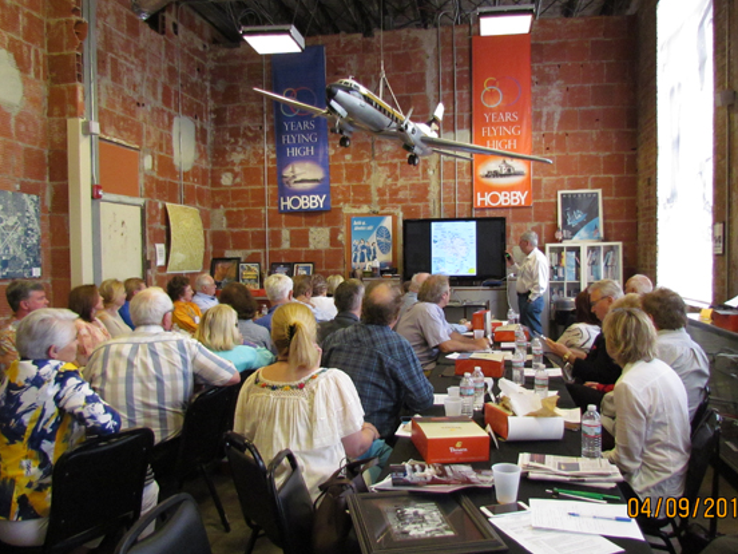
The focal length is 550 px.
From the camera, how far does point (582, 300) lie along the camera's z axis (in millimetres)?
4288

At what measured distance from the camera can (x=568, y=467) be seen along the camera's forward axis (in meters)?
1.84

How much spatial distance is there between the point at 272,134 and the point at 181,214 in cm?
208

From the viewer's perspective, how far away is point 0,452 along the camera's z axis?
2164mm

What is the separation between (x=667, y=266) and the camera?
6974mm

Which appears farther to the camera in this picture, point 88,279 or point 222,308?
point 88,279

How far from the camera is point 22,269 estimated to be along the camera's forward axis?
5514mm

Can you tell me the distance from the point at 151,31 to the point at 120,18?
2.28ft

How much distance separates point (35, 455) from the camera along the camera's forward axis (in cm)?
216

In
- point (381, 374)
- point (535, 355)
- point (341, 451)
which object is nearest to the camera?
point (341, 451)

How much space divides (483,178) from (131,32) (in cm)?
523

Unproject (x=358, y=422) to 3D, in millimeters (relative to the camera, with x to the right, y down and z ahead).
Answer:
(-40, 586, 2221)

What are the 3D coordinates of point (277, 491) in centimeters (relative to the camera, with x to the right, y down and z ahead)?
(-28, 66, 169)

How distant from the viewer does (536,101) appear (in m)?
8.37

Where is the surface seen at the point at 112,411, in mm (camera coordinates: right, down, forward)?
(-1051, 553, 2293)

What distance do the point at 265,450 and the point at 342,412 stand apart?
33 centimetres

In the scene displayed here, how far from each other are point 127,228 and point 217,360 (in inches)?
176

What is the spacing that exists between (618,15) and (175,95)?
6903mm

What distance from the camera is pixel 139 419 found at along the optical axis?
2.89 meters

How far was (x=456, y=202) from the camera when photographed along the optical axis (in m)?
8.60

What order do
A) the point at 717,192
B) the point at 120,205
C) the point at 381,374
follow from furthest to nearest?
the point at 120,205 > the point at 717,192 > the point at 381,374

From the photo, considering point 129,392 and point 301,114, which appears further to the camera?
point 301,114
